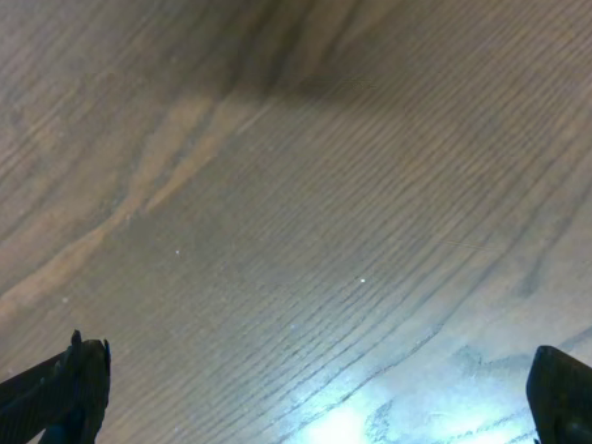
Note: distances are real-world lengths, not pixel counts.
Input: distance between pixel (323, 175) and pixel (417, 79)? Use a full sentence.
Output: Measured point to point, pixel (323, 175) and pixel (417, 79) are 7.7 cm apart.
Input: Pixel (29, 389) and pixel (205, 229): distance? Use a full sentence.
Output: Taking depth into account, pixel (29, 389) and pixel (205, 229) are 18.9 cm apart.
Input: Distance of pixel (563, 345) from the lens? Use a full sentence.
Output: Judging by eye, pixel (563, 345) is 23.5 cm from the camera.
